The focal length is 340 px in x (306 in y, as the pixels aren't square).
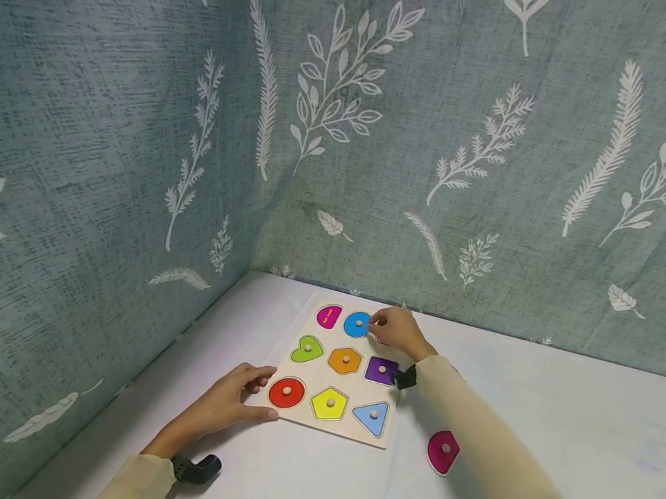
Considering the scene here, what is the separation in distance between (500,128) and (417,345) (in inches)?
17.17

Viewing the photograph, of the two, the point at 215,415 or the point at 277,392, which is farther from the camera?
the point at 277,392

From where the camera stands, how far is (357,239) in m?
0.75

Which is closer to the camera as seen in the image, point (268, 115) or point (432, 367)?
point (432, 367)

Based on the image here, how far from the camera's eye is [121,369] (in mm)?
491

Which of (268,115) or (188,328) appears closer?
(268,115)

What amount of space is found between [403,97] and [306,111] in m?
0.18

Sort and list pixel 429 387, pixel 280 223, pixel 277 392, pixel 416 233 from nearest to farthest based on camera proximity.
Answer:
pixel 429 387 < pixel 277 392 < pixel 416 233 < pixel 280 223

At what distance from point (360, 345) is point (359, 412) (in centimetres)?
14.4

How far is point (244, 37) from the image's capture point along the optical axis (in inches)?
18.71

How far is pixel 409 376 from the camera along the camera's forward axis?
54.1cm

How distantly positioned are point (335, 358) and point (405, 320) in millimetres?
156

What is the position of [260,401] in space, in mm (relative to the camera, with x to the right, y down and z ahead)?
(-116, 272, 565)

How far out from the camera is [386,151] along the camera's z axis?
64.6 cm

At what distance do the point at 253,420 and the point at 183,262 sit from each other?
28.2cm

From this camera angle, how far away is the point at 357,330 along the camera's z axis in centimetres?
69.9

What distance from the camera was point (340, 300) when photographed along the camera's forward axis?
0.78 meters

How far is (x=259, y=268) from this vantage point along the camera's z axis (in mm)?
862

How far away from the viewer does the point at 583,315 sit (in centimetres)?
64.0

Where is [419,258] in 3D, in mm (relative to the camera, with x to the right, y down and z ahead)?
(187, 23, 712)

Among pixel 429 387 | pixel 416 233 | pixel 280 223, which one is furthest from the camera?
pixel 280 223

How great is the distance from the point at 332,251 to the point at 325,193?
0.15 metres

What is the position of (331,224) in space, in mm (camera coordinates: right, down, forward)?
(-2, -61, 759)
